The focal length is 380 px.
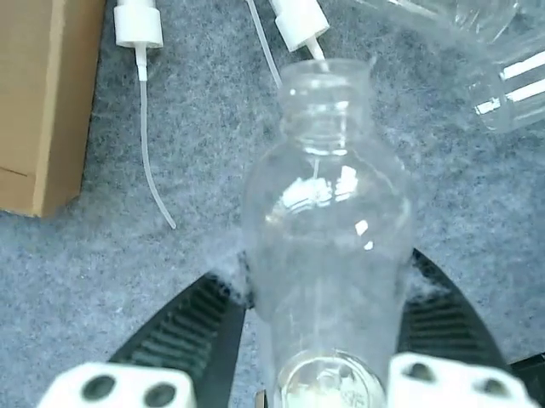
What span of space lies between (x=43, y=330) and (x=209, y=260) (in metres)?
0.138

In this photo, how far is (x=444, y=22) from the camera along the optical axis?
192mm

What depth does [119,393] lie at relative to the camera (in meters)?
0.072

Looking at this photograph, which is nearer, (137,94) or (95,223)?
(137,94)

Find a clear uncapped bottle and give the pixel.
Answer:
[328, 212]

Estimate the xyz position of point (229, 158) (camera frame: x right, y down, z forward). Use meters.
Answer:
(-0.025, -0.026, 0.224)

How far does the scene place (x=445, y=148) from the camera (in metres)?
0.212

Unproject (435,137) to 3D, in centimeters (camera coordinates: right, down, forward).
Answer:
(9.0, -3.6, 21.1)

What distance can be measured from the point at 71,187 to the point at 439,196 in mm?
212

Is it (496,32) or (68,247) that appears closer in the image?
(496,32)

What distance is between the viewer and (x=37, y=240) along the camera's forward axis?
0.828 ft

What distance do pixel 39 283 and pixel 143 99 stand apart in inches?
5.93

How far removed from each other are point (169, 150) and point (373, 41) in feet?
0.416

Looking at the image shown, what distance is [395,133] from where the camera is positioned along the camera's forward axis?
0.695 ft

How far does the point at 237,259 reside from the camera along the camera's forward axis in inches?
4.76

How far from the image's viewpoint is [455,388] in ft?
0.232

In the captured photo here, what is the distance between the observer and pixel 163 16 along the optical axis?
0.660 ft

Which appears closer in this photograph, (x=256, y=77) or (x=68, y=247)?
(x=256, y=77)
